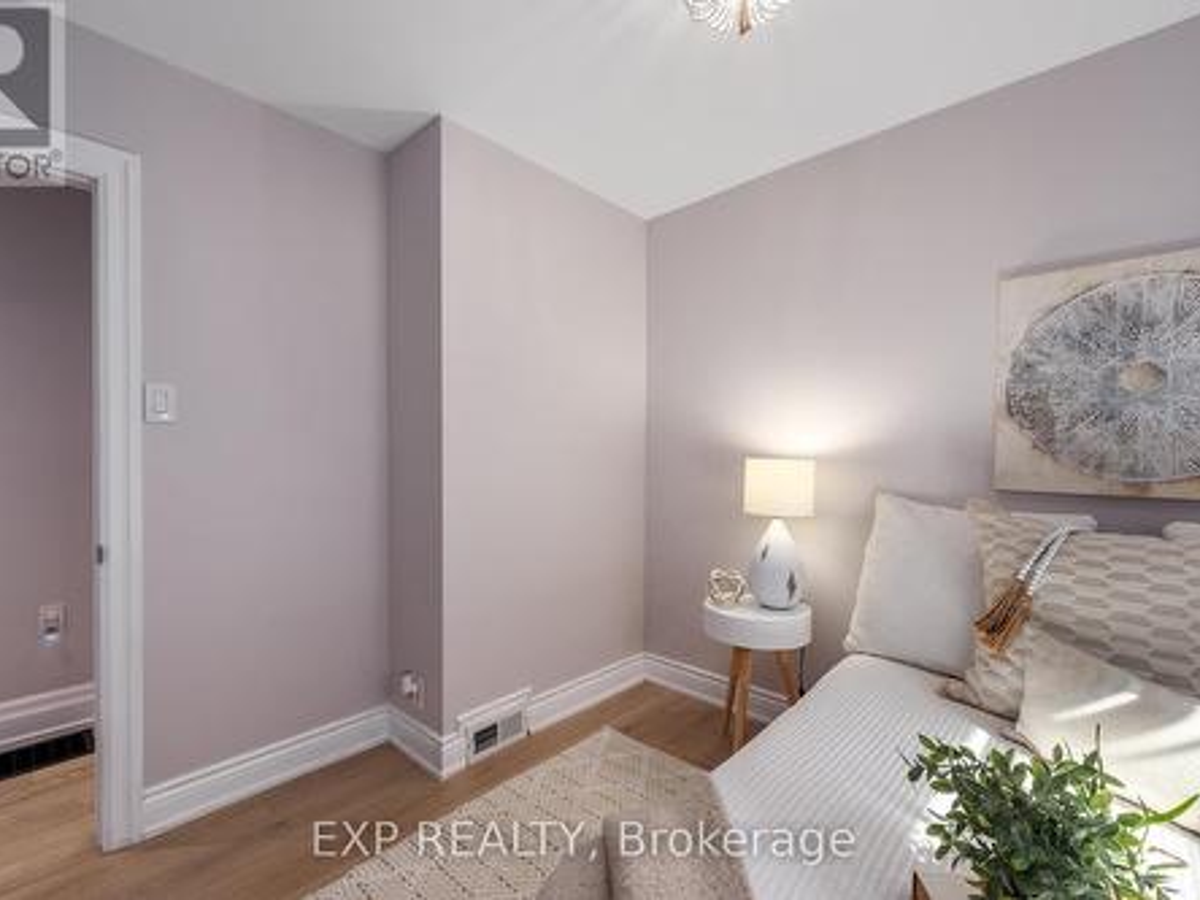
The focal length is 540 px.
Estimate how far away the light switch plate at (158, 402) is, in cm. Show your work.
Edges: (160, 382), (160, 424)
Actual size: about 13.1 cm
Size in the image = 424 - 382 = 42 px
Depth = focal length * actual size / size in the image = 540 * 13.1 / 42 = 168.4 cm
